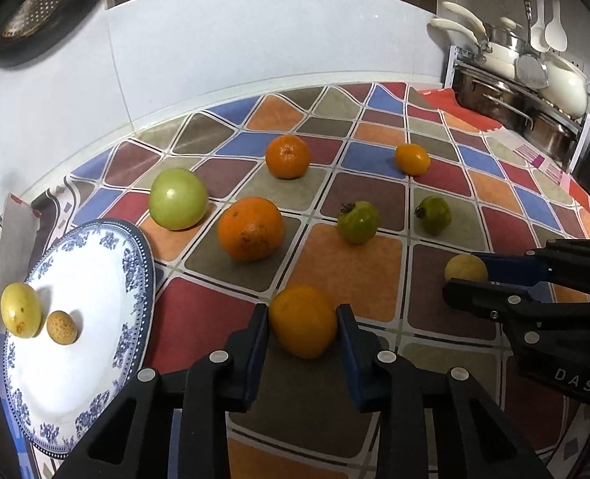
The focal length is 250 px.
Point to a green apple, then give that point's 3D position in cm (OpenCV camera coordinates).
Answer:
[178,204], at (-8.5, -2.6, 16.5)

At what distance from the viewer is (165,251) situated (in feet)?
0.571

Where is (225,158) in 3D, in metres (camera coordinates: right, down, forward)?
(-0.080, -0.094, 0.268)

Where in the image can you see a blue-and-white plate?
(84, 264)

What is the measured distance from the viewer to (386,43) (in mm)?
362

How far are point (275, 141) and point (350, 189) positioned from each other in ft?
0.262

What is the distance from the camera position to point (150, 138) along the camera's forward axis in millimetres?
273

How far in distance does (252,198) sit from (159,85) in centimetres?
26.5

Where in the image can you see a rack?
[518, 91]

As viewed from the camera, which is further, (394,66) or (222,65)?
(394,66)

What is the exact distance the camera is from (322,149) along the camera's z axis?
269 mm

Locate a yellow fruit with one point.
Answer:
(20, 311)

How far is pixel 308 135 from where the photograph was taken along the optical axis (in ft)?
0.978

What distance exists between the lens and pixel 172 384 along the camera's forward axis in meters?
0.066

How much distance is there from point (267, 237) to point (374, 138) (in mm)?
228

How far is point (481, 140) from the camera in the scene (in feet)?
1.033

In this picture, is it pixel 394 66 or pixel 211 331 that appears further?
pixel 394 66

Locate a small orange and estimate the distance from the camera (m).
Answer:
(304,321), 0.103 m

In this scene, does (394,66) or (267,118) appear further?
(394,66)

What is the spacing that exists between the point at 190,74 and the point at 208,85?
0.033m

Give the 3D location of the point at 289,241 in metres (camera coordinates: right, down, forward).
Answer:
(-0.004, 0.001, 0.174)

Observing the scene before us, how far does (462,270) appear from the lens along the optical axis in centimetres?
12.4
